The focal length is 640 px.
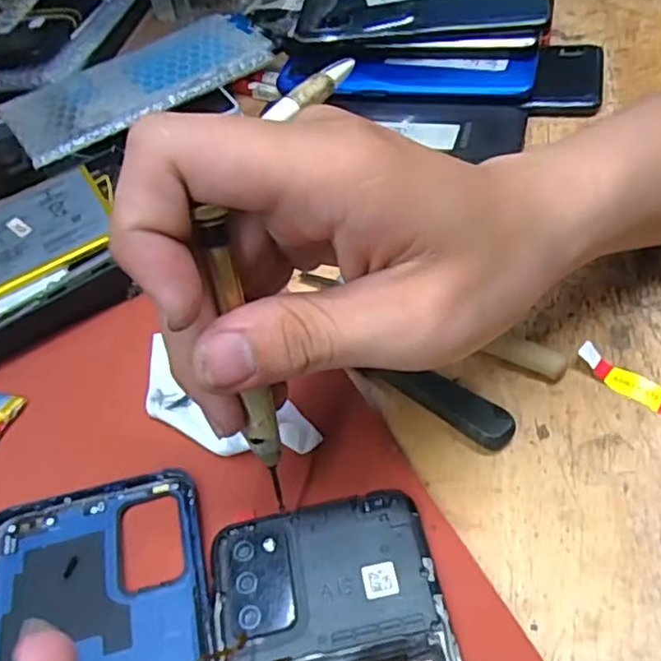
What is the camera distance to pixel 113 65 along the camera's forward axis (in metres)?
0.44

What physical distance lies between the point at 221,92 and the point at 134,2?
190 millimetres

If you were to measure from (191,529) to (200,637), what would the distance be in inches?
1.52

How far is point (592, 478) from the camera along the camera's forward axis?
9.02 inches

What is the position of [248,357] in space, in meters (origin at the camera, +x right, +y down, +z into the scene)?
(-0.021, 0.007, 0.167)

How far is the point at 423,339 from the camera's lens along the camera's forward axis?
0.17 meters

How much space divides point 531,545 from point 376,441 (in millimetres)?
66

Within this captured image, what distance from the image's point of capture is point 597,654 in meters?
0.19

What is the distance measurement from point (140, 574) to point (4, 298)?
152 mm

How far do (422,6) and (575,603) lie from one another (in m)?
0.36

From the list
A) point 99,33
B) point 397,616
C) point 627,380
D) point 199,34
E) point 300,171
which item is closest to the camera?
point 300,171

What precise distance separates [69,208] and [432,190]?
227 millimetres

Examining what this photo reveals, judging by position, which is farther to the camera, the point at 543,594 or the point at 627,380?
the point at 627,380

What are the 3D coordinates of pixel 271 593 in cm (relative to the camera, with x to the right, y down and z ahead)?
(-1.9, 8.4, 20.2)

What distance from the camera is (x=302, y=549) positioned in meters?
0.21

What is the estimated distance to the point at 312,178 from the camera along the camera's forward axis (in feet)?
0.50

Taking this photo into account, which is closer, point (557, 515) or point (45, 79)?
point (557, 515)

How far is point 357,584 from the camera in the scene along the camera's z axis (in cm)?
20.2

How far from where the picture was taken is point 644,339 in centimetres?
26.6

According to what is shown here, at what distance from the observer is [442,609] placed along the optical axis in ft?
0.64

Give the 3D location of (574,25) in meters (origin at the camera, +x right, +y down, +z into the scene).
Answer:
(0.170, -0.213, 0.450)

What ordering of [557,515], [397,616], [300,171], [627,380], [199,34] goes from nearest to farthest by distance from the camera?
[300,171], [397,616], [557,515], [627,380], [199,34]

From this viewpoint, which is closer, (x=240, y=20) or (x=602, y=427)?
(x=602, y=427)
